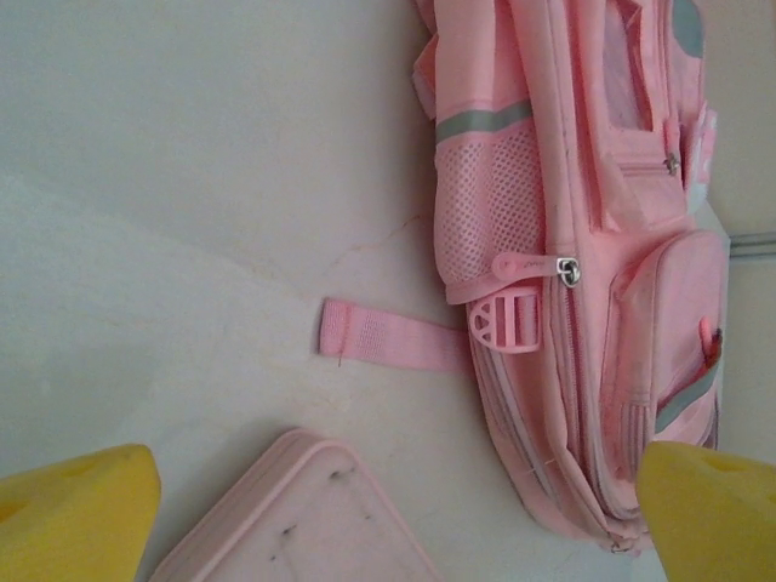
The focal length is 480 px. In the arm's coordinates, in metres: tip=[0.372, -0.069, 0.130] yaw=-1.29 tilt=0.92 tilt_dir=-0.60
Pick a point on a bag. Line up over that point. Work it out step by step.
Bag: pixel (582, 243)
Spot straight below the gripper: (178, 406)
Gap right in the image ≈ 0.164 m
Gap up in the image ≈ 0.068 m
Image right, in the arm's axes = (cos(yaw), sin(yaw)) = (cos(-1.29), sin(-1.29)) = (0.277, -0.961)
Image up, in the arm's axes = (-sin(yaw), cos(yaw)) = (0.961, 0.277)
Move = gap right · image right + gap up · image up = 0.164 · (0.277, -0.961) + 0.068 · (0.961, 0.277) = (0.111, -0.139) m
Goal = tip + move = (0.372, -0.069) + (0.111, -0.139) = (0.483, -0.208) m
Length of the move = √(0.111² + (-0.139)²) = 0.178 m
Lined up before the move (within 0.02 m)? 0.178 ≥ 0.02, so no
